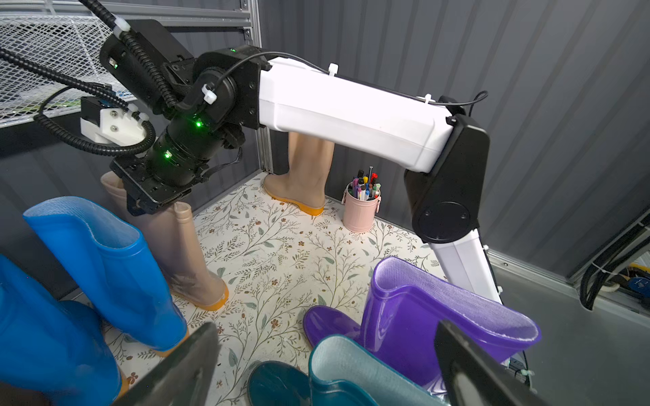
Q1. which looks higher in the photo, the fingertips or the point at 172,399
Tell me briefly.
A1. The fingertips are higher in the photo.

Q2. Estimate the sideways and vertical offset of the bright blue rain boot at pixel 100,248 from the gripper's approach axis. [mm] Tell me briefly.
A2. The gripper should go 252 mm left and 71 mm down.

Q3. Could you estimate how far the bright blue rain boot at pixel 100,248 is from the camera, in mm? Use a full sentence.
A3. The distance between the lens and the bright blue rain boot at pixel 100,248 is 255 mm.

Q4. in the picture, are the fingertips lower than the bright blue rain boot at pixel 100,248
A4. Yes.

